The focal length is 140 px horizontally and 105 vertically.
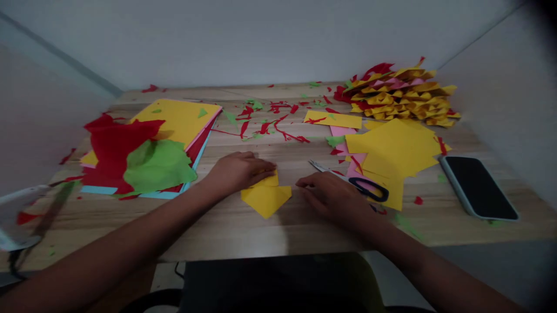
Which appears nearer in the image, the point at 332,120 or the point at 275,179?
the point at 275,179

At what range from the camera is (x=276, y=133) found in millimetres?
354

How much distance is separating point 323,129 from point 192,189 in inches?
13.15

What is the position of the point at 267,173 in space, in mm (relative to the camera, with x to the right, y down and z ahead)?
(-23, 50, 280)

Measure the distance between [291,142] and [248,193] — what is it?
0.610 feet

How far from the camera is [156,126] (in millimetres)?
341

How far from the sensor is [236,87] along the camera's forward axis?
0.451 m

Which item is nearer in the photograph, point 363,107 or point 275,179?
point 275,179

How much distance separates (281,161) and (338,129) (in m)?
0.189

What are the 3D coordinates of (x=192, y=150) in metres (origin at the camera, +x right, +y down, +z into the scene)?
(-0.205, -0.014, 0.325)

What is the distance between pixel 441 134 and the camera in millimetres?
343

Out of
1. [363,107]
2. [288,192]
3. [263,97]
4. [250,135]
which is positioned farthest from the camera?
[263,97]

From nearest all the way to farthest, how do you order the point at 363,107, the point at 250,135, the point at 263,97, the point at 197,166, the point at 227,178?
the point at 227,178
the point at 197,166
the point at 250,135
the point at 363,107
the point at 263,97

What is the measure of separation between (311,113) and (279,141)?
0.152m

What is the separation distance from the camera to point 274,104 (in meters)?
0.411

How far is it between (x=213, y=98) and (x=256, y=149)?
284 millimetres

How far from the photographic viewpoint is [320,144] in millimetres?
332

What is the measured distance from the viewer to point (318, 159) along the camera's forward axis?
0.313m

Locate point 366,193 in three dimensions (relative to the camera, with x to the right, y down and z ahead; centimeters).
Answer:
(17.4, 10.1, 26.7)

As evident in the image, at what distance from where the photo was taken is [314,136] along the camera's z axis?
345 mm

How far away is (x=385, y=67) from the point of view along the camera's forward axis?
1.367 ft

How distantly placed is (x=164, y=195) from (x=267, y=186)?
211mm
